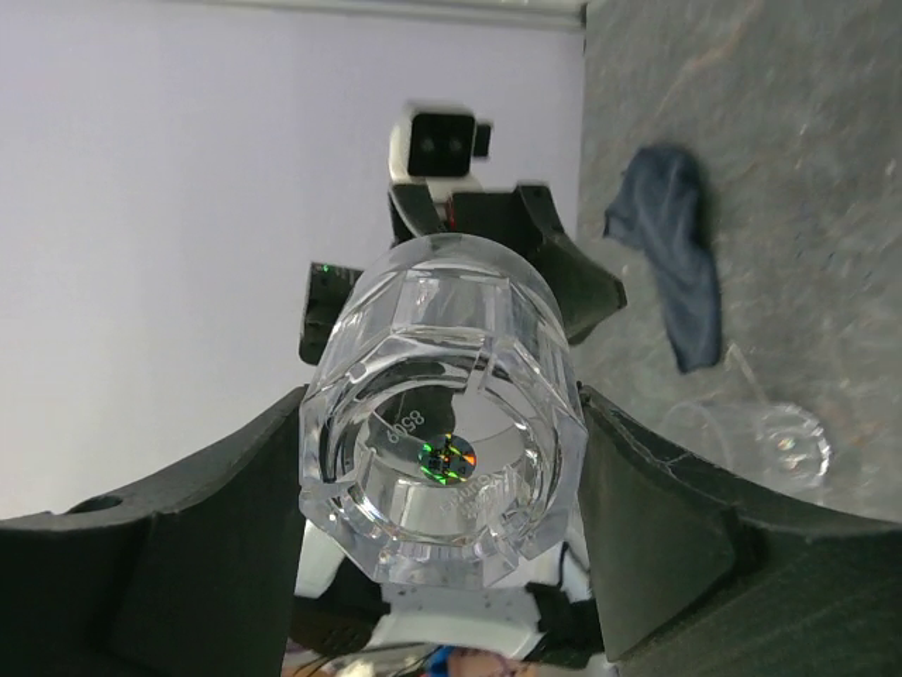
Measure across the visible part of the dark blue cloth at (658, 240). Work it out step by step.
Physical span ≈ 22.8 cm
Endpoints: (643, 148), (680, 369)
Apparent span = √((680 - 643)² + (369 - 148)²) = 224 px
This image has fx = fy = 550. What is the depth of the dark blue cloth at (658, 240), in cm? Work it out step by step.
Distance = focal length · physical span / apparent span = 550 · 22.8 / 224 = 56.0 cm
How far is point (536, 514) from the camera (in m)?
0.127
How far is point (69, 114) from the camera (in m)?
0.693
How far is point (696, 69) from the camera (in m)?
0.517
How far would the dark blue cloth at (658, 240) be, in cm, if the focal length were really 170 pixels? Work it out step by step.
Distance = focal length · physical span / apparent span = 170 · 22.8 / 224 = 17.3 cm
